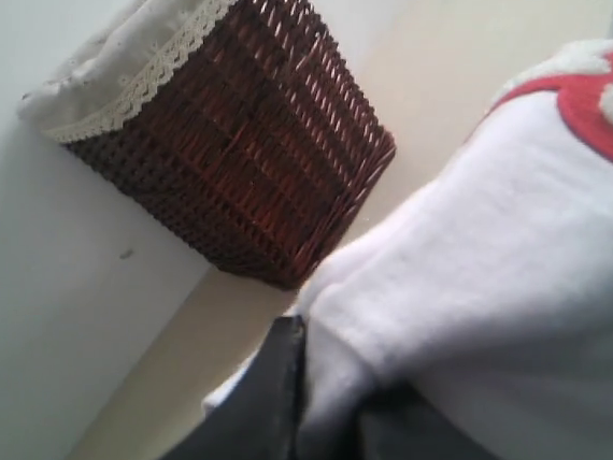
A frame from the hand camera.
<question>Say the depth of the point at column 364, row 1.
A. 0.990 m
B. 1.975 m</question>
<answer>A</answer>
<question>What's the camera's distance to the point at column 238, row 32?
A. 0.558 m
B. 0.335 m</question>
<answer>A</answer>
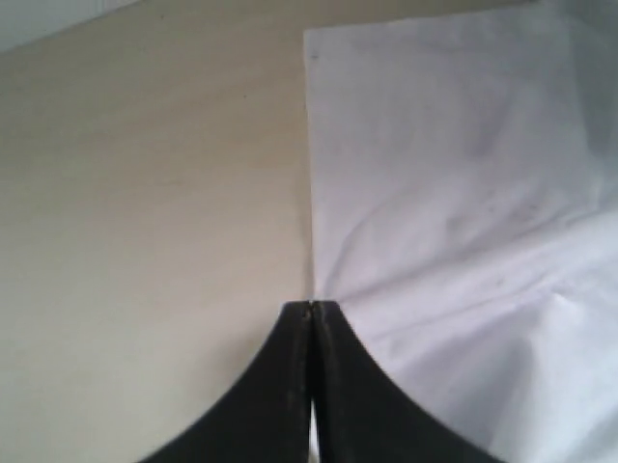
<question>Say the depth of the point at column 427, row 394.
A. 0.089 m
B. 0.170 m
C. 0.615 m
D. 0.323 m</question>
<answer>B</answer>
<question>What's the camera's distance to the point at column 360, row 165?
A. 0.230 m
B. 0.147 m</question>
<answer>A</answer>
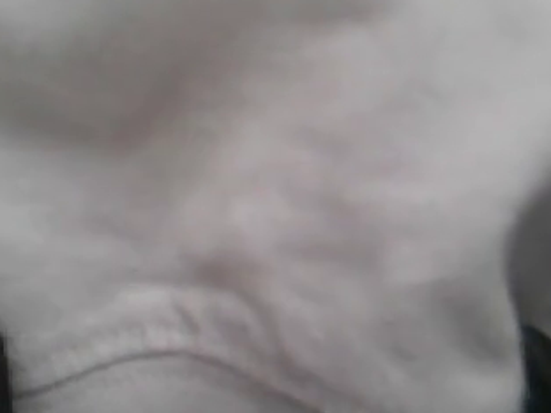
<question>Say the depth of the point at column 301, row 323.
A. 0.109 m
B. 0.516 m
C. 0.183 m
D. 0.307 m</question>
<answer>A</answer>
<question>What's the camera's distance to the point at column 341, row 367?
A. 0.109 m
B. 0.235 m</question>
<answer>A</answer>
